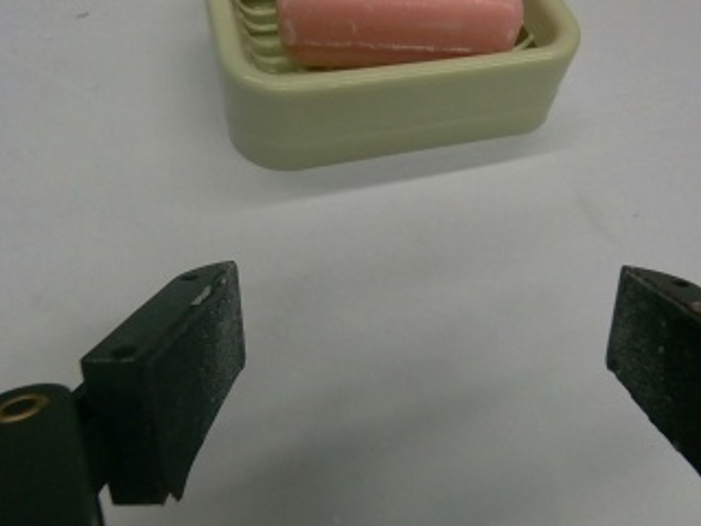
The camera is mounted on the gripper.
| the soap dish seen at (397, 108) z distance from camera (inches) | 5.9 |
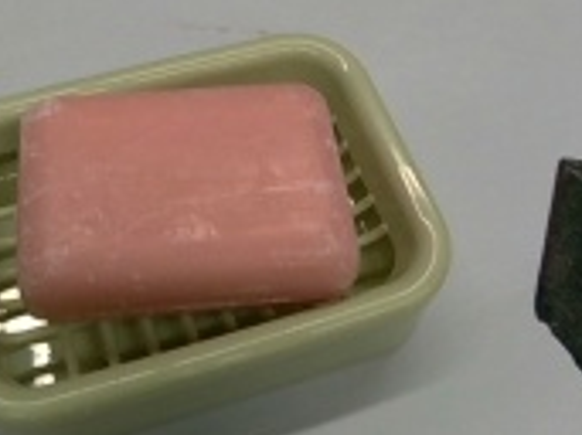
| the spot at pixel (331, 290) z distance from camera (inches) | 6.8 |
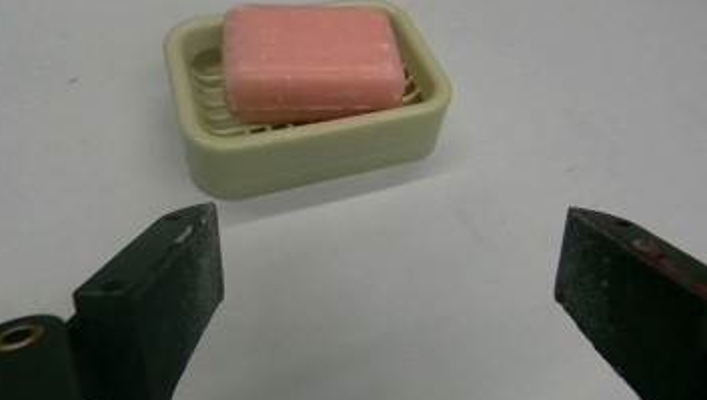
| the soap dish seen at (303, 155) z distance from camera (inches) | 7.2 |
